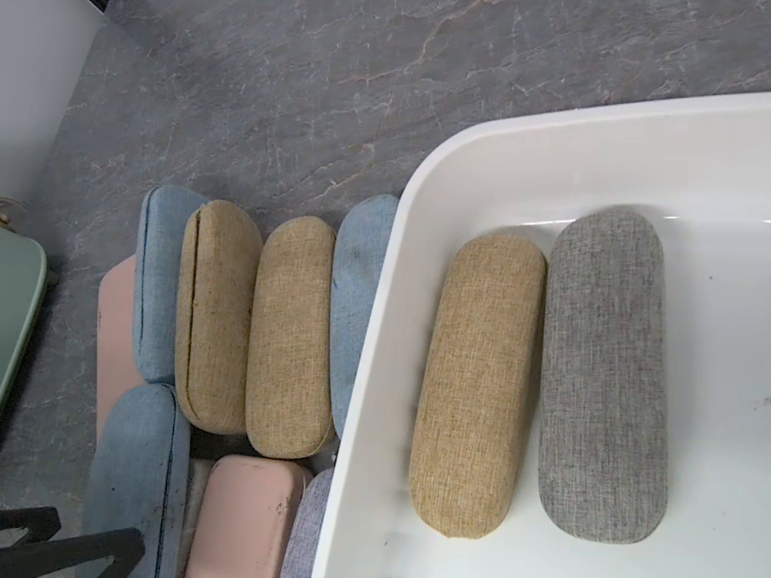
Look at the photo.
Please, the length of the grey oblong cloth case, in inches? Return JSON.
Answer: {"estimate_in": 6.2}
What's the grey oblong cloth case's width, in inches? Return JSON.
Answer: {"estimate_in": 2.3}
